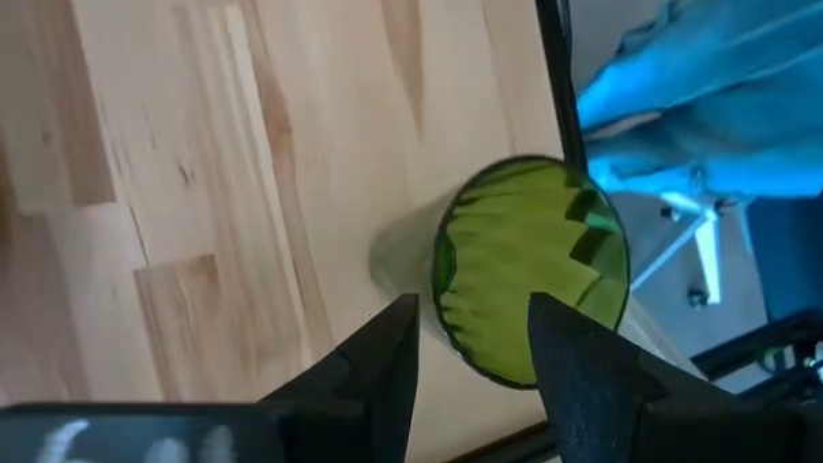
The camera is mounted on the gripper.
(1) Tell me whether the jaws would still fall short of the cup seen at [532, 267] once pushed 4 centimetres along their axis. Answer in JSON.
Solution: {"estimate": true}
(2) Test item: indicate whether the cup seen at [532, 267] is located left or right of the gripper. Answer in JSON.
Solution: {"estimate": "right"}
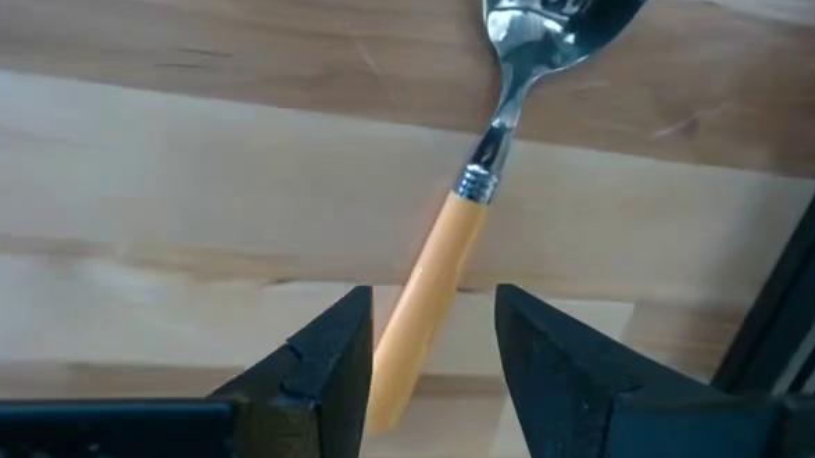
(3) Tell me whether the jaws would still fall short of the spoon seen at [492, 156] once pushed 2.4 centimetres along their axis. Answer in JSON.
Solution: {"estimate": true}
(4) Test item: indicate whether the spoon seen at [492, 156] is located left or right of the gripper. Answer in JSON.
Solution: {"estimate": "right"}
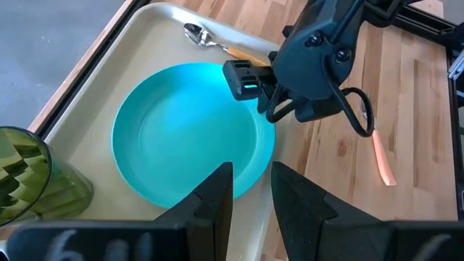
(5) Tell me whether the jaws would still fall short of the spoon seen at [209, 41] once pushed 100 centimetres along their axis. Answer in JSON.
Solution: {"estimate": false}
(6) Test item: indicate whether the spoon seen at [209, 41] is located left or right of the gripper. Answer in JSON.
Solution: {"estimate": "left"}
